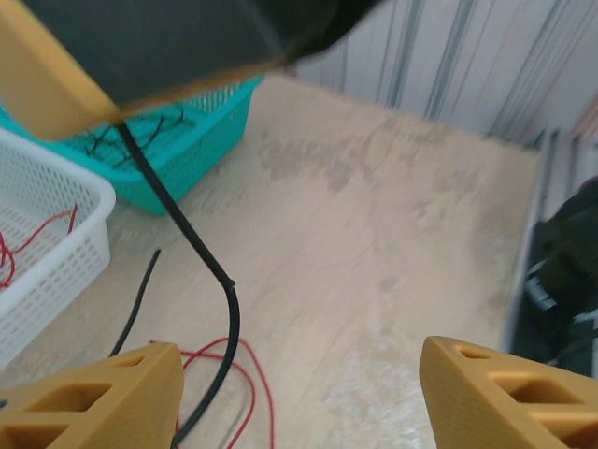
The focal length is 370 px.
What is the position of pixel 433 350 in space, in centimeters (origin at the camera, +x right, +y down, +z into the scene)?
(3.2, 3.0, 8.5)

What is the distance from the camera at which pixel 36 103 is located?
7.6cm

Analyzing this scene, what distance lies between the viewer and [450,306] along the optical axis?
391 mm

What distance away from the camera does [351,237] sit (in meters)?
0.45

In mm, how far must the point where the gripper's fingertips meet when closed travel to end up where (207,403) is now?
278

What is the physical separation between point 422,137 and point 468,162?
79mm

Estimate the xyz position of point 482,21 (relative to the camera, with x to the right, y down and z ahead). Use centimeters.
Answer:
(27.4, -29.4, 52.6)

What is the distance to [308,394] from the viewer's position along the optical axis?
0.34m

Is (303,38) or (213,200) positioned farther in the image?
(213,200)

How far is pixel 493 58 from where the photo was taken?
551 millimetres

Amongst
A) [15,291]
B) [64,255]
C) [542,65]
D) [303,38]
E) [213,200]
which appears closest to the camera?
[303,38]

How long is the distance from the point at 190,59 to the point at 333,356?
13.41 inches

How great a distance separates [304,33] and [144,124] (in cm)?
58.6

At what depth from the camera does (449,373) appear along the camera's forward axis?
0.250 ft

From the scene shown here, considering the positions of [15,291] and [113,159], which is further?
[113,159]

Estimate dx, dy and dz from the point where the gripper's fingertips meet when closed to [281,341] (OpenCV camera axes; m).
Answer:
(-0.015, 0.087, 0.275)

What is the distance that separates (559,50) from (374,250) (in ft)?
1.29

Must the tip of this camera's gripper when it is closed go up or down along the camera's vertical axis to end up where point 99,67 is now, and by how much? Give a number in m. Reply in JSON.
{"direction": "up", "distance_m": 0.062}

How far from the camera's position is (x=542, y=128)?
58.5 cm

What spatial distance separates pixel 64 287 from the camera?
362mm

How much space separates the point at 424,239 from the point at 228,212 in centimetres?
25.0

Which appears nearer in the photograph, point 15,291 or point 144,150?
point 15,291

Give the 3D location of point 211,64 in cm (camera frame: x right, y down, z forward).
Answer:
(-1.5, -2.8, 6.4)

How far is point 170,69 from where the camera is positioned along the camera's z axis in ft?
0.21

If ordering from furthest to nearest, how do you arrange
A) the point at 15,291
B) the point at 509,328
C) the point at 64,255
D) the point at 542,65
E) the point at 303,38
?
the point at 542,65
the point at 509,328
the point at 64,255
the point at 15,291
the point at 303,38

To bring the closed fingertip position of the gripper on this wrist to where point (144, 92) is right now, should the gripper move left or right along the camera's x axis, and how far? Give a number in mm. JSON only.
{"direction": "left", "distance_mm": 28}

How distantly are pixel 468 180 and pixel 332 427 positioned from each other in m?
0.37
